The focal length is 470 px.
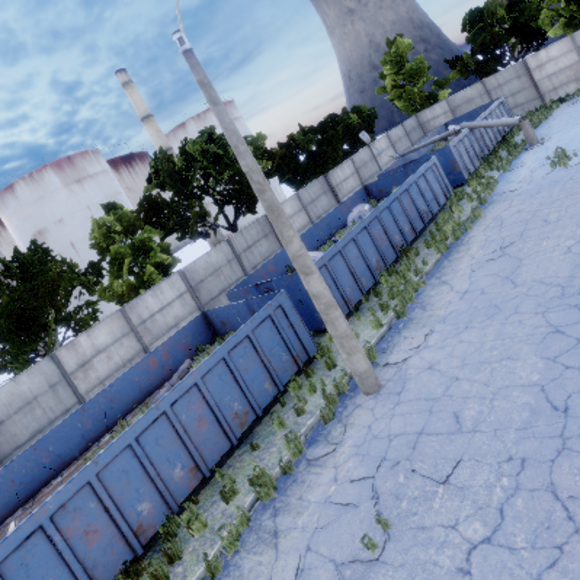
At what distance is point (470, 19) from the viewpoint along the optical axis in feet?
118

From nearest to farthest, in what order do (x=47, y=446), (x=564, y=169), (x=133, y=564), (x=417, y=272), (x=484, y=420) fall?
1. (x=484, y=420)
2. (x=133, y=564)
3. (x=47, y=446)
4. (x=417, y=272)
5. (x=564, y=169)

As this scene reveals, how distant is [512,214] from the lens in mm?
16952

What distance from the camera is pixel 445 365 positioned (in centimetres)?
1067

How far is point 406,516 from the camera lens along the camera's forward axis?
7630mm

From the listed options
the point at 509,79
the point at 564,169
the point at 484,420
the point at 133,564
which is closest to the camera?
the point at 484,420

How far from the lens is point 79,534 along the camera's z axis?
895cm

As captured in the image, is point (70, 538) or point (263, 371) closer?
point (70, 538)

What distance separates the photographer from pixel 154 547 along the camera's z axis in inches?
395

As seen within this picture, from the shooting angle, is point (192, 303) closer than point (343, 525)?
No

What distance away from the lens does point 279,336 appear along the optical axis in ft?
43.6

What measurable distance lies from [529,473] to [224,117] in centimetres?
814

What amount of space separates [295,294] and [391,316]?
319cm

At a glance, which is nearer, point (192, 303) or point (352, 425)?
point (352, 425)

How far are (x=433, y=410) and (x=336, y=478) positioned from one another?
227 cm

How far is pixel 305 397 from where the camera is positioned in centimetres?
1249

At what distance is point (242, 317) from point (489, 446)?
894cm

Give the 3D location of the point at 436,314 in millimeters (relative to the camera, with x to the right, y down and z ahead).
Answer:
(3900, 574, 12984)

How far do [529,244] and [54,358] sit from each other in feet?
50.5

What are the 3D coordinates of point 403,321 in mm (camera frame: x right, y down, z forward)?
(3154, 811, 13600)

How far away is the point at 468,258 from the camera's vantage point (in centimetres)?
1538

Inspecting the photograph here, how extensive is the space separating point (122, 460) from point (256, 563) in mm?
3345

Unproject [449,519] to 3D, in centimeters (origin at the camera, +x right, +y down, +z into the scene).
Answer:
(223, 319, 722)
